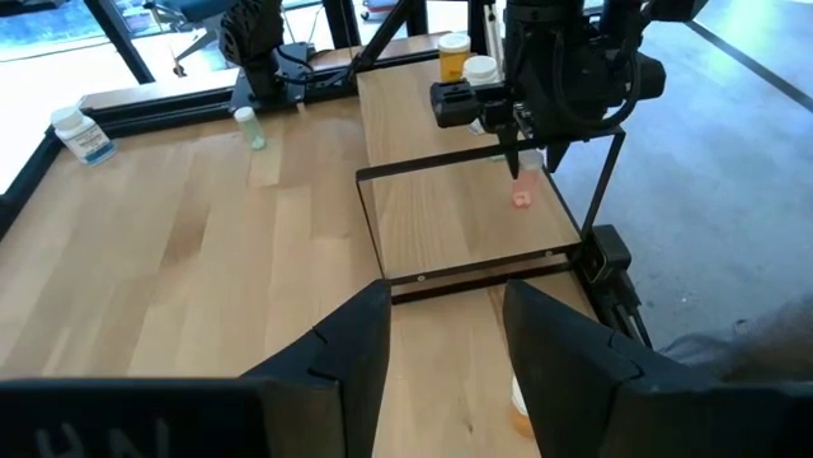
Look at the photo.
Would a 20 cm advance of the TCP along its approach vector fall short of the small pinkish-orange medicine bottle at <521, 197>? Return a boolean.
True

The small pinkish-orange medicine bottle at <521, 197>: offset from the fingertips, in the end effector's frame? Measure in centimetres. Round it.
11 cm to the right; 6 cm down; 34 cm forward

